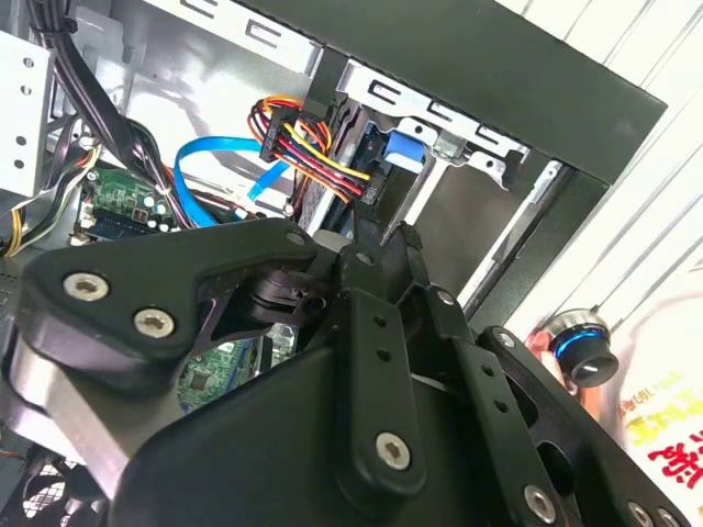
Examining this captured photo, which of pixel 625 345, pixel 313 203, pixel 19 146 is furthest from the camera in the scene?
pixel 625 345

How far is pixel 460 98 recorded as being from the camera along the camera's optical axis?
161 mm

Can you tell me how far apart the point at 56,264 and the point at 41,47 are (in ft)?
0.423

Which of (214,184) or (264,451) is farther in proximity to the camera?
(214,184)

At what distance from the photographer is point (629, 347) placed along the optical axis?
481 millimetres

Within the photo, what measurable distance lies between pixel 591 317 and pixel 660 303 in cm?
8.9

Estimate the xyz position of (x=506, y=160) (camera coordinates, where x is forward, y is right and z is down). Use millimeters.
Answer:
(188, 68, -44)

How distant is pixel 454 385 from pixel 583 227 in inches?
14.45

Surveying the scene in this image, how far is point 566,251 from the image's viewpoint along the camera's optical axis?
1.338 ft

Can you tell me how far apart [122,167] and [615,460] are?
0.346 m

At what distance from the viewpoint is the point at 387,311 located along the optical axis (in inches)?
3.78

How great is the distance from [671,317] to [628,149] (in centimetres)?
38.6

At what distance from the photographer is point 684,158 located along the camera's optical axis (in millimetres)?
368

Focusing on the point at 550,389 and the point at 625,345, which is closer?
the point at 550,389

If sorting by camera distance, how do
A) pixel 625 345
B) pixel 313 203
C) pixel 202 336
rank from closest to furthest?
1. pixel 202 336
2. pixel 313 203
3. pixel 625 345

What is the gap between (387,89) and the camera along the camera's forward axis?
16.1cm

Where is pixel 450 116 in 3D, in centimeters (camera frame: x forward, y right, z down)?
(16.8, 3.9, -5.6)

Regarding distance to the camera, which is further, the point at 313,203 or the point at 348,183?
the point at 313,203

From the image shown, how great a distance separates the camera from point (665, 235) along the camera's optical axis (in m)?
0.408

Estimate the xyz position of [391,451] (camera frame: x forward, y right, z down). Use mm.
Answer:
(63, 6, 28)

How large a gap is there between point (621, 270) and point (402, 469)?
0.449 m

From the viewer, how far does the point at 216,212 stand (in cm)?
29.5

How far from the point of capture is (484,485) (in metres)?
0.069
